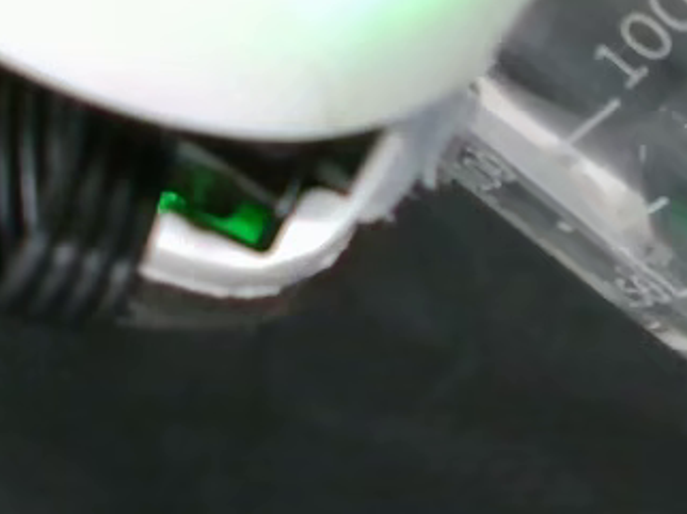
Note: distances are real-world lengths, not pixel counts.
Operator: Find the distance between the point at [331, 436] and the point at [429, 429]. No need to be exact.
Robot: 18mm
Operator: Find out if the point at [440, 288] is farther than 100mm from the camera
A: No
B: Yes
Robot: B: Yes
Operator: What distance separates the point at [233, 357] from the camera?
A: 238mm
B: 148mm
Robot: A: 238mm
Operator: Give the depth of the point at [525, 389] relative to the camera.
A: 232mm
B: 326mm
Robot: A: 232mm
